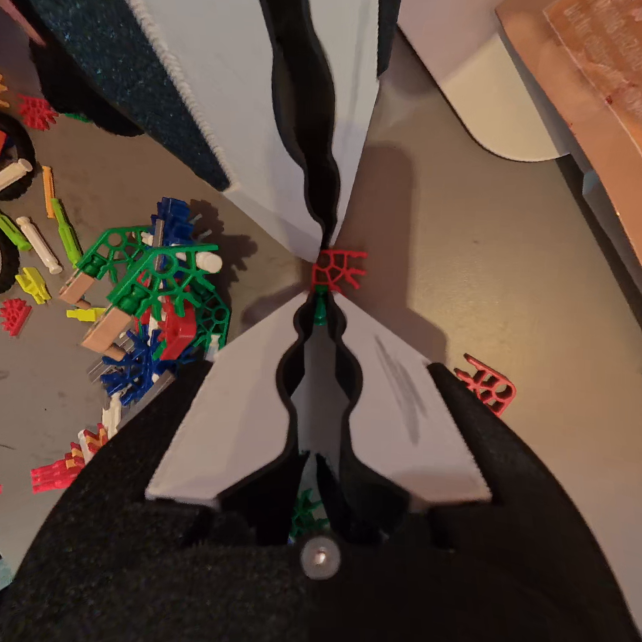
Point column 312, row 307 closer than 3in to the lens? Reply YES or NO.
NO
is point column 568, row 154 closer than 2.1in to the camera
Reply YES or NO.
NO
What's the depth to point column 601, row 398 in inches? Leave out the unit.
5
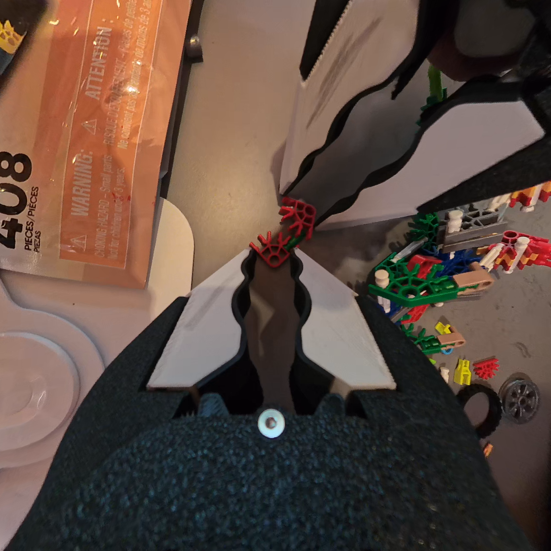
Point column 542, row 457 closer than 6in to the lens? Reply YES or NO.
NO
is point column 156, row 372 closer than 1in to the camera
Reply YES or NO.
NO
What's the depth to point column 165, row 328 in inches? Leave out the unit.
3
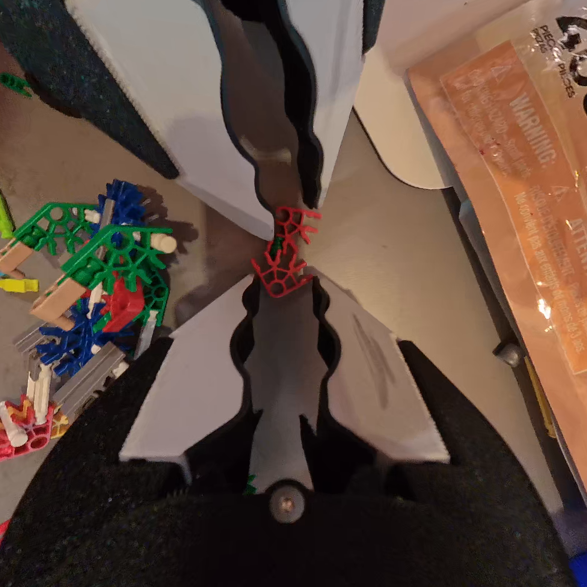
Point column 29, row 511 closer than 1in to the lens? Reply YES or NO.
NO
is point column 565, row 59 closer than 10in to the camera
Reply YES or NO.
YES
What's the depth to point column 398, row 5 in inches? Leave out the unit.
6
